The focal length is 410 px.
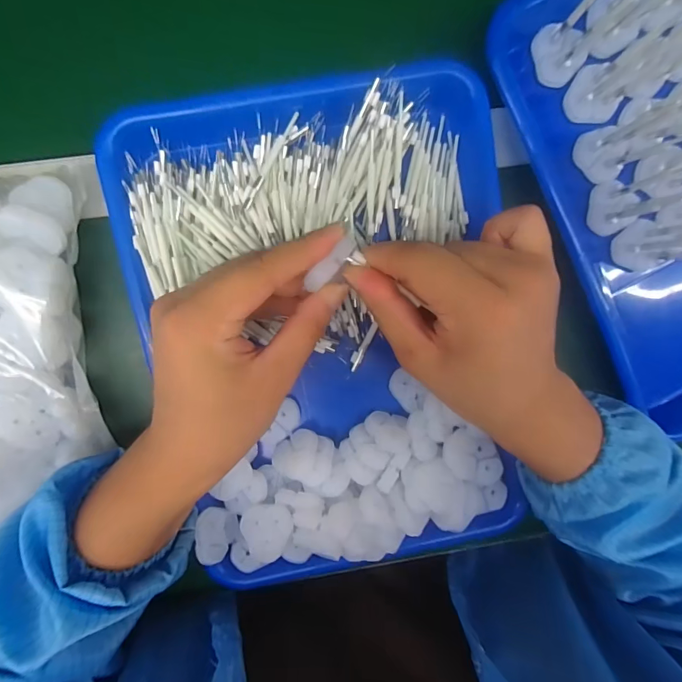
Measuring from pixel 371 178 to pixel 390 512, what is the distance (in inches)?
9.02

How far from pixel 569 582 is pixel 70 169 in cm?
45.1

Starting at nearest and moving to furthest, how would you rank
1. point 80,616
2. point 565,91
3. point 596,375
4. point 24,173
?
point 80,616
point 24,173
point 565,91
point 596,375

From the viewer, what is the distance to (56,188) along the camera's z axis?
26.3 centimetres

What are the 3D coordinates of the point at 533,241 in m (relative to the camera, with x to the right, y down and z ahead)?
(0.104, -0.054, 0.221)

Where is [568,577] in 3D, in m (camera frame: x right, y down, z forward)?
(0.174, 0.181, 0.311)

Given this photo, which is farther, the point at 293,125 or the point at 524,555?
the point at 524,555

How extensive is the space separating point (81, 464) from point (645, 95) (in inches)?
17.59

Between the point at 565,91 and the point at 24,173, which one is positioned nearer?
the point at 24,173

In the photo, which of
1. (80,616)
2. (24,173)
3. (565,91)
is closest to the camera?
(80,616)

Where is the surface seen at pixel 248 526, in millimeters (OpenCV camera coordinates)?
(-65, 132, 290)

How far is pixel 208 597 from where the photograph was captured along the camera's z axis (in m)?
0.309

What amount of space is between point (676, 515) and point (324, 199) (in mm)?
298

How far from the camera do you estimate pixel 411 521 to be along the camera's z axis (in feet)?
0.941

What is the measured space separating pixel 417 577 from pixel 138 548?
0.677ft

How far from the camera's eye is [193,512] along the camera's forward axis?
0.921 ft

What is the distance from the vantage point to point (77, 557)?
0.740 feet

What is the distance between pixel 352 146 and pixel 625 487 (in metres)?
0.266

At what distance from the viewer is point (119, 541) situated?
0.226m

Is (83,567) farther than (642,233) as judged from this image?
No

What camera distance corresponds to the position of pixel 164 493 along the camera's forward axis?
0.217 metres

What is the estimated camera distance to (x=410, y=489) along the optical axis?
291 mm

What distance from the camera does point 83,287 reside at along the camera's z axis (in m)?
0.284
